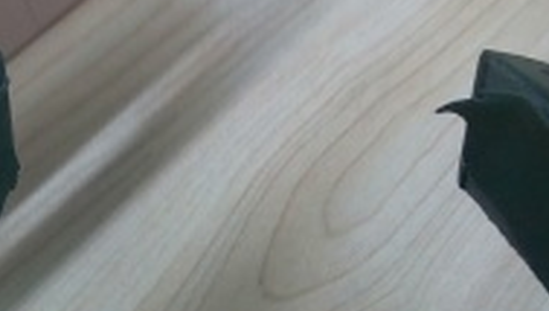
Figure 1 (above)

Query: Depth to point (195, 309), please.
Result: 15.4 centimetres.
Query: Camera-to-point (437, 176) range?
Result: 16.9 centimetres.
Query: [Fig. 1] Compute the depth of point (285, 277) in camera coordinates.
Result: 15.8 centimetres.
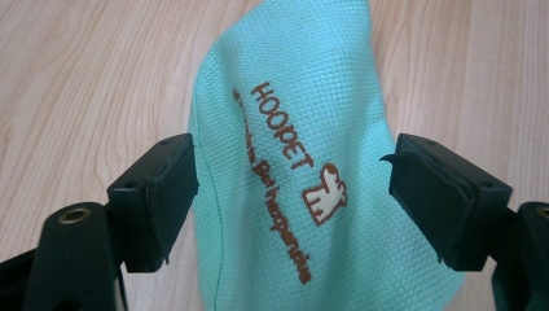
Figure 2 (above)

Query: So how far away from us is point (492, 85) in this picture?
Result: 16.9 centimetres.
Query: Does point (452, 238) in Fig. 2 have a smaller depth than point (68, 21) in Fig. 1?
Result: Yes.
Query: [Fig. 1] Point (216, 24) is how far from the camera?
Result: 17.5 centimetres.
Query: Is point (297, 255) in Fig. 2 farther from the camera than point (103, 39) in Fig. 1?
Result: No.
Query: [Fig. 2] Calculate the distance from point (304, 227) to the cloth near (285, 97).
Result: 5.8 centimetres.
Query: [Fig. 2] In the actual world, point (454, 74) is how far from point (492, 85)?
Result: 2.3 centimetres.
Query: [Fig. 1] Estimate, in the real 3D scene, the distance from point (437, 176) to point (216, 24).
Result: 7.1 centimetres.
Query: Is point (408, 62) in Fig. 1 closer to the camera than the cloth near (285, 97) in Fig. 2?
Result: No.
